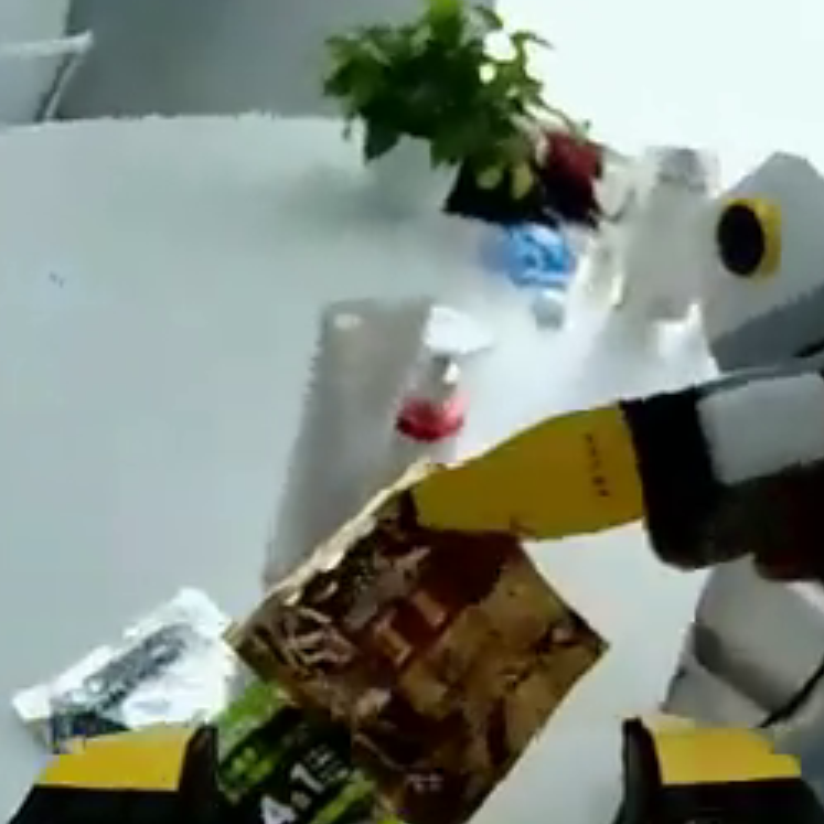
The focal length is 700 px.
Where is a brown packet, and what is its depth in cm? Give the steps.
Position in the image: (425, 640)
Endpoints: (346, 730), (524, 552)
Span in the image = sqrt((524 - 346)**2 + (730 - 552)**2) = 252 px
True span ~ 5.3 cm
Distance from the camera = focal length * true span / span in the image = 700 * 5.3 / 252 = 14.7 cm
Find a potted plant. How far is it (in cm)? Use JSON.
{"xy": [438, 94], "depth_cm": 90.7}
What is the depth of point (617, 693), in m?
0.38
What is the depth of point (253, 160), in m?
1.10
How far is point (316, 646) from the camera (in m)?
0.14
